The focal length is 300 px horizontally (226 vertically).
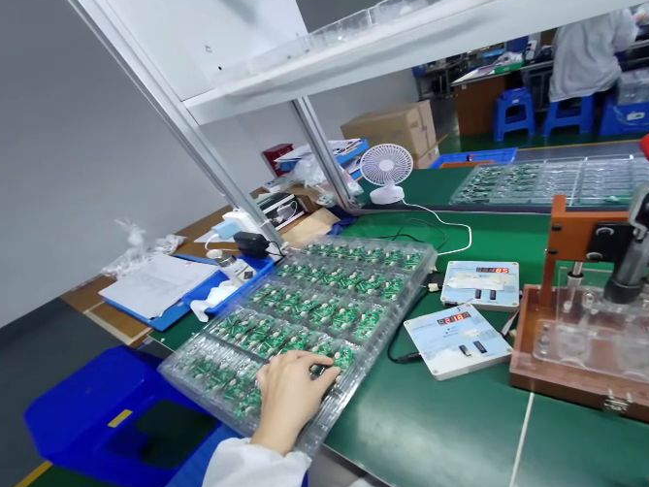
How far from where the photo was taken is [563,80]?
8.209ft

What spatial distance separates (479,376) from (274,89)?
2.007 ft

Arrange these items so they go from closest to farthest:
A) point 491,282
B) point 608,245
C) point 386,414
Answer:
point 608,245 < point 386,414 < point 491,282

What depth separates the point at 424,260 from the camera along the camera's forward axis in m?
0.591

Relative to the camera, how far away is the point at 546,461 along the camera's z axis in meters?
0.294

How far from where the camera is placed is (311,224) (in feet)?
3.326

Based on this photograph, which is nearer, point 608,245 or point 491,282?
point 608,245

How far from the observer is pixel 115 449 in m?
0.939

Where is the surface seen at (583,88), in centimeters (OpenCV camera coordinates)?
(220.6, -176.0, 245.6)

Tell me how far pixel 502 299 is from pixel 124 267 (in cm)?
116.1

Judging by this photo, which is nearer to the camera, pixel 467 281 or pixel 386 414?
pixel 386 414

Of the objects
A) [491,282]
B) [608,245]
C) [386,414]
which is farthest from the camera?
[491,282]

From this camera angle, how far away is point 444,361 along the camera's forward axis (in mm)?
402

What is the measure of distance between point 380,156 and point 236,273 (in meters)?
0.591

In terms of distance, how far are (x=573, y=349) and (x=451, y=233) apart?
441 millimetres

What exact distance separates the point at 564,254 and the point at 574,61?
11.257 feet

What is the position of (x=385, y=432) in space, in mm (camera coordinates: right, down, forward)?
(79, 317, 370)

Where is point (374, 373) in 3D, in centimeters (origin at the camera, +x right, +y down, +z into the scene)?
(7.8, 26.3, 45.0)

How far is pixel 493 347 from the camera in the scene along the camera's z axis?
0.398m

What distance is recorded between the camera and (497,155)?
86.77 inches

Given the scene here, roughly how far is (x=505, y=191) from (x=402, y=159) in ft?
1.021

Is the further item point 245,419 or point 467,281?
point 467,281

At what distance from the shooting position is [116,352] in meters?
1.111
